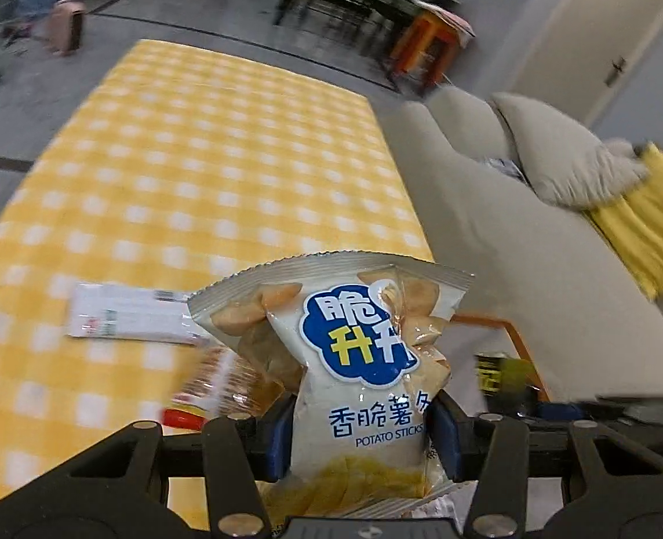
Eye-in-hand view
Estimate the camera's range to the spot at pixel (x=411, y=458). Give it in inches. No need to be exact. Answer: 5 in from the camera.
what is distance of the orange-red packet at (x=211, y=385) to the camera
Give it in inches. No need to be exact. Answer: About 13 in from the camera.
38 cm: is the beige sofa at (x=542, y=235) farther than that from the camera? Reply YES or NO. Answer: YES
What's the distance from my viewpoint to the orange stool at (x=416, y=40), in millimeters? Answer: That's 2607 mm.
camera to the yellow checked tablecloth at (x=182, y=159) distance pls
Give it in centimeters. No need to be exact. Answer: About 58 cm.
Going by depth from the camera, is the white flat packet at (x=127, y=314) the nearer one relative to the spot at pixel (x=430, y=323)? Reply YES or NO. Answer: NO
